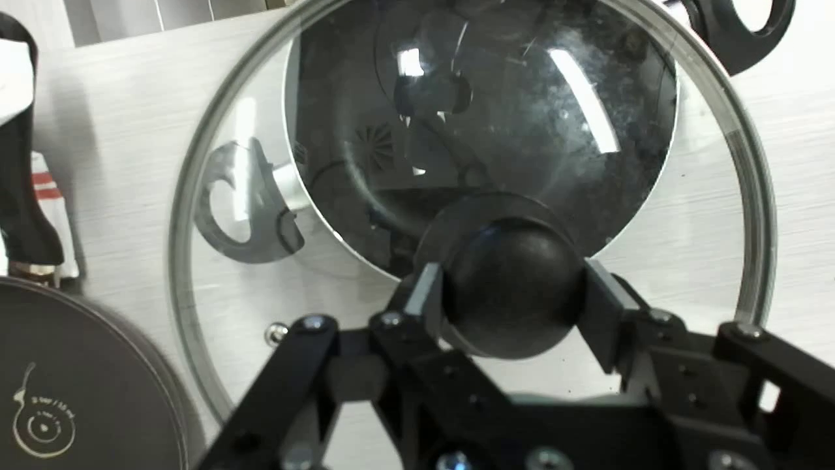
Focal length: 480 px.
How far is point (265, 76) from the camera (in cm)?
19.5
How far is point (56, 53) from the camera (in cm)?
40.4
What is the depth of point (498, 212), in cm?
16.4
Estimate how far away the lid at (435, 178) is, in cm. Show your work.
True size ~ 24.6 cm
Edges: (172, 226), (749, 122)
Size in the image = sqrt((749 - 172)**2 + (226 - 122)**2) = 586 px
Distance from the camera = focal length * true size / size in the image = 480 * 24.6 / 586 = 20.2 cm
